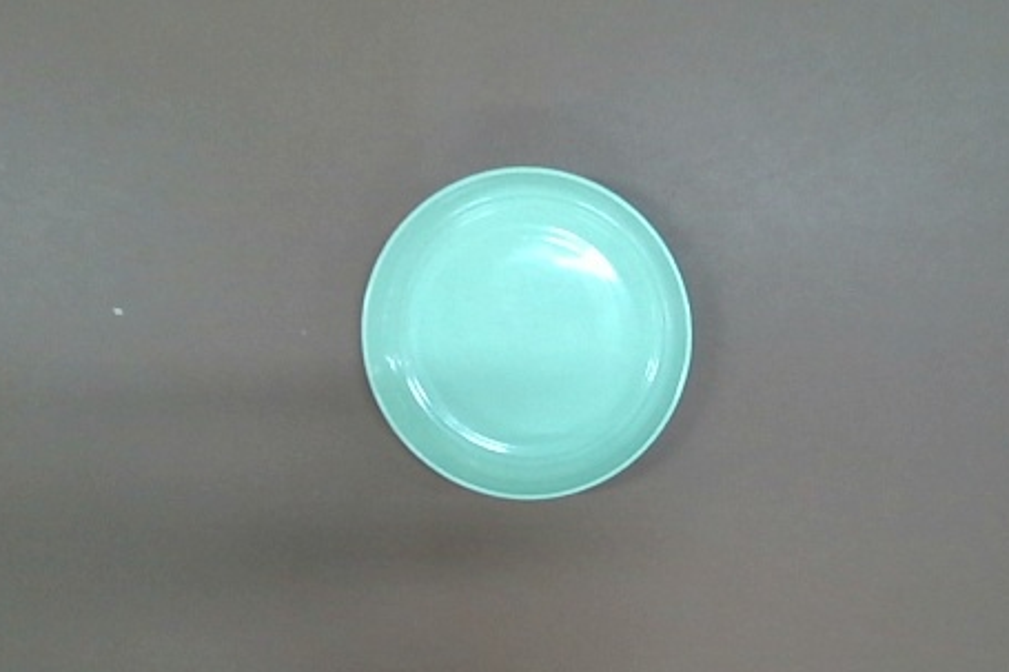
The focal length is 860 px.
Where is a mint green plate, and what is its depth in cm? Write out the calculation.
Location: (524, 324)
Endpoints: (362, 333), (690, 333)
Size in pixels = 690 - 362 = 328 px
True size ~ 19.8 cm
Distance from the camera = focal length * true size / size in pixels = 860 * 19.8 / 328 = 51.9 cm
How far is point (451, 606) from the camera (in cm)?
57.9
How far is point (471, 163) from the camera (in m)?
0.519
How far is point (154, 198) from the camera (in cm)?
52.8
